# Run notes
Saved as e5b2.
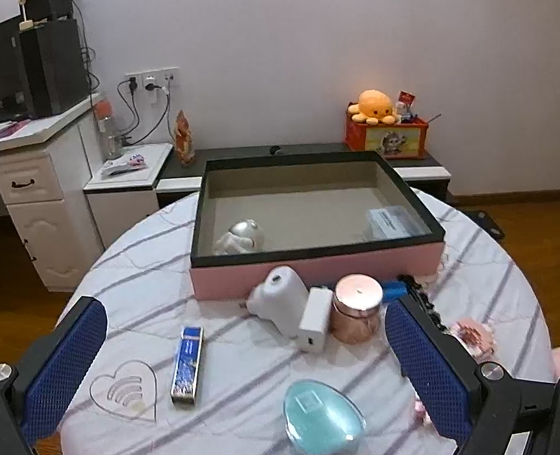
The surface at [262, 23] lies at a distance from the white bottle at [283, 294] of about 1279 mm.
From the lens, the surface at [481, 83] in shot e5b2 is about 1417 mm away.
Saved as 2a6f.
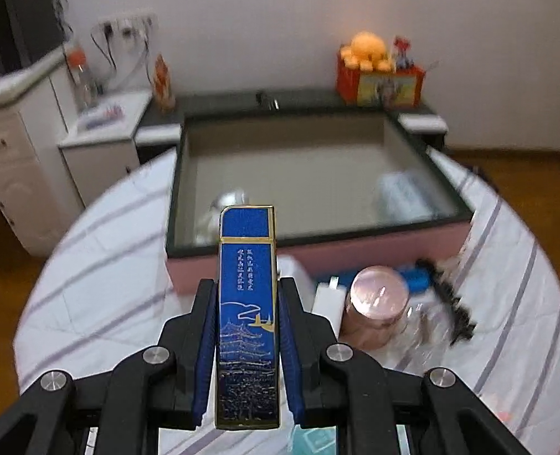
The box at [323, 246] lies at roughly 272 mm from the camera.
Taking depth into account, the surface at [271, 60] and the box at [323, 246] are 1233 mm apart.
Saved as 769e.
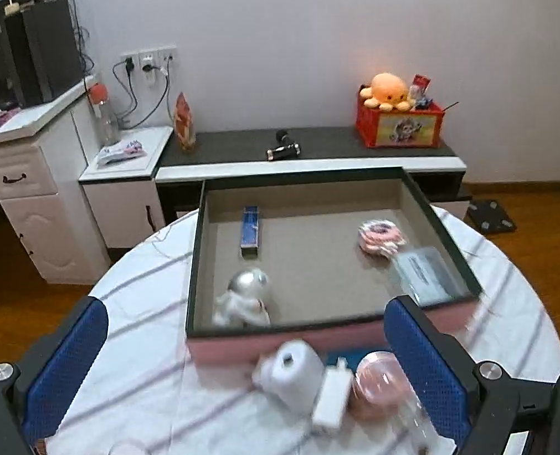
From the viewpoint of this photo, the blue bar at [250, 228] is 422 mm away.
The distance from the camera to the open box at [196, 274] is 327 mm.
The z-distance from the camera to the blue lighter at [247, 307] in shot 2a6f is 107 mm.
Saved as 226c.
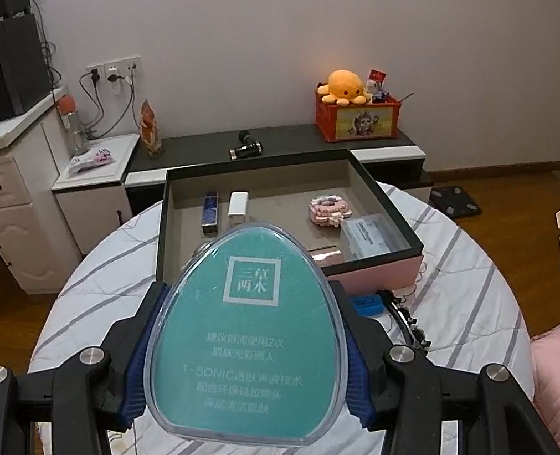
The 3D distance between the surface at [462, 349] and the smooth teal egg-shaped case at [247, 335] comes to 309 mm.
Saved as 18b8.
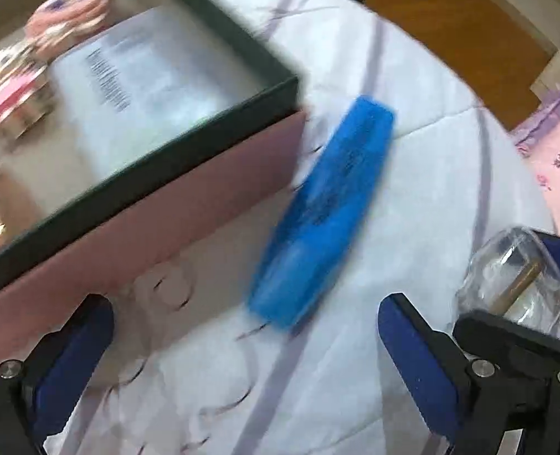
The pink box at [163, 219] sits 100 mm from the camera.
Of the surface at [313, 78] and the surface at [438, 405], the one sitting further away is the surface at [313, 78].
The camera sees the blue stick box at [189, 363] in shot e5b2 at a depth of 275 mm.
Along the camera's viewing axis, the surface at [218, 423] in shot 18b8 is 106 mm out.
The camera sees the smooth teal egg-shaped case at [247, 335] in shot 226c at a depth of 85 mm.
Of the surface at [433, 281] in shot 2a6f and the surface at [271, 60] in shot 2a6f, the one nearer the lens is the surface at [433, 281] in shot 2a6f.
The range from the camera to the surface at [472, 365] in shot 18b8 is 74 mm.
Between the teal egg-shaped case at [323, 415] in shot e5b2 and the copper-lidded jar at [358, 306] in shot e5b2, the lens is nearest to the teal egg-shaped case.
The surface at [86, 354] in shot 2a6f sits 234 mm from the camera.
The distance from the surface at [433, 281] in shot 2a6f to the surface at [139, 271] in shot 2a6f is 275 mm.
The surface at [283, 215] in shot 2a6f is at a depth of 359 mm.
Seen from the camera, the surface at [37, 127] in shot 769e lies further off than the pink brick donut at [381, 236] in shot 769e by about 433 mm.
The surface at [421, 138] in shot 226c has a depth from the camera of 1665 mm.
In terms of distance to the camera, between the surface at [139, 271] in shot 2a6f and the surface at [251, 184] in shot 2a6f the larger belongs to the surface at [251, 184] in shot 2a6f.
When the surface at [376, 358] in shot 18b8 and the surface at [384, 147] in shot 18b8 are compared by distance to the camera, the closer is the surface at [376, 358] in shot 18b8.
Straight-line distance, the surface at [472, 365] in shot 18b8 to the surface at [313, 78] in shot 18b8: 141 mm.
